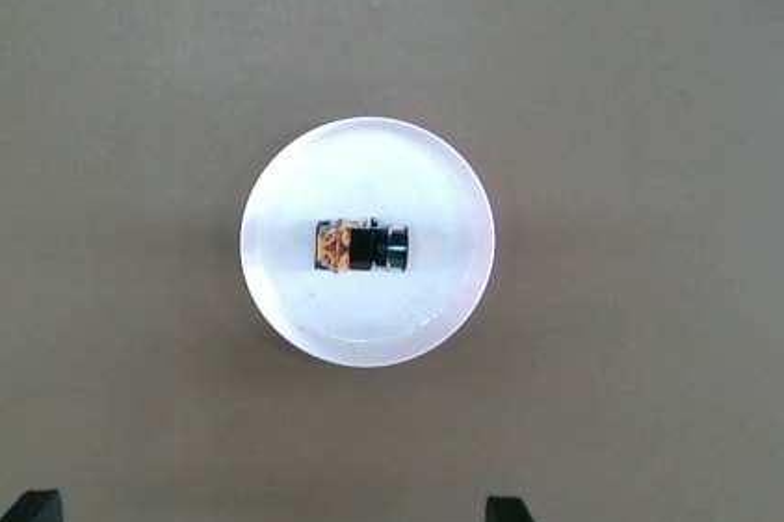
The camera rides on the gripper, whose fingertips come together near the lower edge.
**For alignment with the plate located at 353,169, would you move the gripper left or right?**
right

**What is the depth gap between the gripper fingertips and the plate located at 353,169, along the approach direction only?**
14.7 inches

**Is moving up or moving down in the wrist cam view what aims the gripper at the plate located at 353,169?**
up

